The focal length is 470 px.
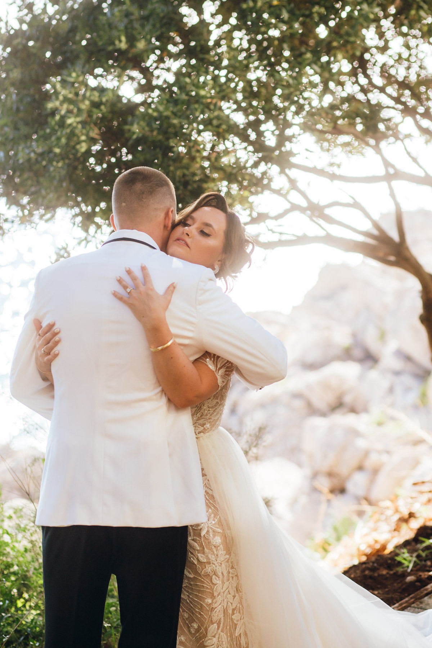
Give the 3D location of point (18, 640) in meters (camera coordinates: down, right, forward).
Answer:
(2.01, -1.26, 2.97)

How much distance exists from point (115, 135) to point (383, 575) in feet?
15.0

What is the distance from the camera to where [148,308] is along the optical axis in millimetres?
1690

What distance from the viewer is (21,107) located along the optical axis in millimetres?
4445

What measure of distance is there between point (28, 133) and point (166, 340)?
3635mm

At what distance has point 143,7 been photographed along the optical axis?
4.07 m

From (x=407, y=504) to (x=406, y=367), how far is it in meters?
17.2

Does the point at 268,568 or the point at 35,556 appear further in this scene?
the point at 35,556

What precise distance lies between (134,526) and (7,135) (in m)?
4.08

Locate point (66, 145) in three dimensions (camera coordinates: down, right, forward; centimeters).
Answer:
(-153, -128, 401)

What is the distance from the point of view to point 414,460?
47.5 feet

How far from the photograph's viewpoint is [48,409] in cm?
215

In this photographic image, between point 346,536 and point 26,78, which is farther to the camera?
point 346,536

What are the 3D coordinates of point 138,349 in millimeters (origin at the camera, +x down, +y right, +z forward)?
(92, -287, 1729)

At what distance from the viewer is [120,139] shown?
4.24 meters

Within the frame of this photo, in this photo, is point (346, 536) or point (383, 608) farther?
point (346, 536)

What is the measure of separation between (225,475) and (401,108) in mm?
4949

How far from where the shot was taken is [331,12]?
3785mm

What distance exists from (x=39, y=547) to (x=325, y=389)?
21730 mm

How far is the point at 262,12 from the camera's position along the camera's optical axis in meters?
3.74

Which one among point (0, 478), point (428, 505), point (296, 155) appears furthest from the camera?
point (0, 478)

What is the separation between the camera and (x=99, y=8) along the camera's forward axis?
429 centimetres

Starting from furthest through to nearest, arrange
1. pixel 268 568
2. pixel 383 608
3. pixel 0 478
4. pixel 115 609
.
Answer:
pixel 0 478 > pixel 115 609 > pixel 383 608 > pixel 268 568
